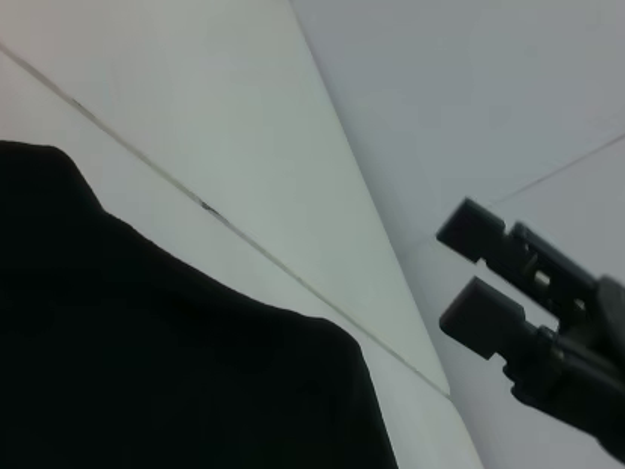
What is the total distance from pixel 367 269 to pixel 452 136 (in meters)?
0.26

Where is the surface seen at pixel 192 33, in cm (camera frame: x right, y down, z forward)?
(-8.4, -14.1, 65.2)

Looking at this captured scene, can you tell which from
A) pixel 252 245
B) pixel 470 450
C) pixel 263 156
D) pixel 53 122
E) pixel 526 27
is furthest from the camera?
pixel 526 27

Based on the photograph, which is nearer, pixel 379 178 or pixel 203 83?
pixel 203 83

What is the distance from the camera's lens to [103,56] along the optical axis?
46.7cm

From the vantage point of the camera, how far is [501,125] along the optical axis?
1.00 metres

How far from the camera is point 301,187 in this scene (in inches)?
29.09

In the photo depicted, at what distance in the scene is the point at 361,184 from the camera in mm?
1004

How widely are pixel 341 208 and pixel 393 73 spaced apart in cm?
28.8

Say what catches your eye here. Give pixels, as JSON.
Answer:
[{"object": "dark mass", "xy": [144, 427]}]

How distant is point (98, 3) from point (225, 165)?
0.406ft

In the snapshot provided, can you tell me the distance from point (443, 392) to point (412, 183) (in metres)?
0.26

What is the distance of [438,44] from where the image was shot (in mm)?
1060

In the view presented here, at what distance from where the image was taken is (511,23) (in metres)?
1.03

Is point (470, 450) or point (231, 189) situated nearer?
point (231, 189)

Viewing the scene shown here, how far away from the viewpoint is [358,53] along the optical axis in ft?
3.62

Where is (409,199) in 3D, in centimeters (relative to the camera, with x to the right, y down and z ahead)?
(10.8, -3.8, 102.4)

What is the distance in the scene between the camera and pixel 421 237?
1005mm
